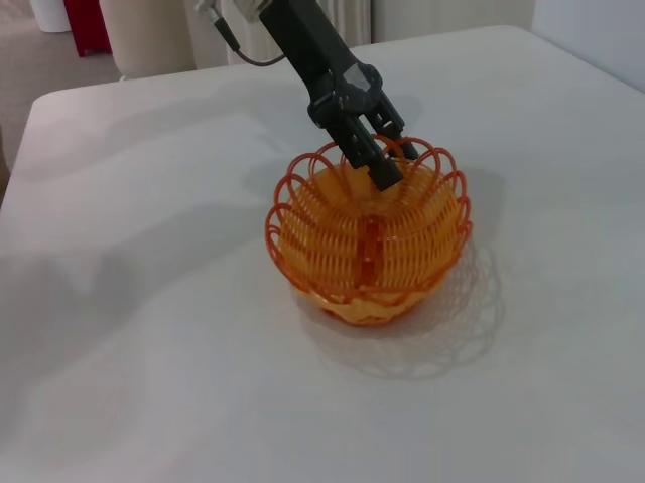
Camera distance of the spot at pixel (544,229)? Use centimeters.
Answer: 41.7 centimeters.
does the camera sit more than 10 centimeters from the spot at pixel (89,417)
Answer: yep
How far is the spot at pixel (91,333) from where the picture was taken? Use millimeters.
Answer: Depth: 360 millimeters.
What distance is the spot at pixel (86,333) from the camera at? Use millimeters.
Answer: It's 361 millimeters away.
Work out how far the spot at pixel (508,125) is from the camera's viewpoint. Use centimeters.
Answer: Close to 55.5 centimeters.
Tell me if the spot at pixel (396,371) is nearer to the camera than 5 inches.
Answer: nope
